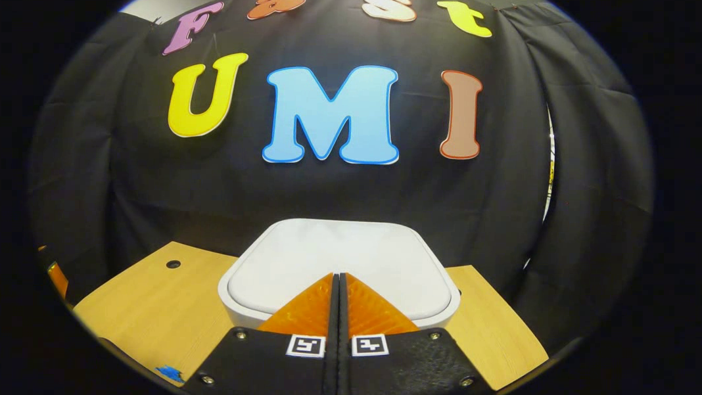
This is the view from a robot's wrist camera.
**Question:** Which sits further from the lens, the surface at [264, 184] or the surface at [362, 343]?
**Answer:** surface at [264, 184]

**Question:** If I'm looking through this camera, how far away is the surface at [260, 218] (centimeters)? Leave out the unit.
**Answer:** 54.2

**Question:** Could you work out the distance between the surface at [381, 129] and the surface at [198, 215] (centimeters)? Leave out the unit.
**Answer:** 61.9

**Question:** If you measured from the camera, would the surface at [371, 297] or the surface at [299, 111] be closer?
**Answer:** surface at [371, 297]

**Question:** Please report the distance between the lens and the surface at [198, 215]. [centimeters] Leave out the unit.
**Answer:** 53.5

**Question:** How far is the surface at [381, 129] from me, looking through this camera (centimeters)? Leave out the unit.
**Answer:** 47.9

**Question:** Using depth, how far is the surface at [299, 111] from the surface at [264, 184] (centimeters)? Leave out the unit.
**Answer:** 23.3

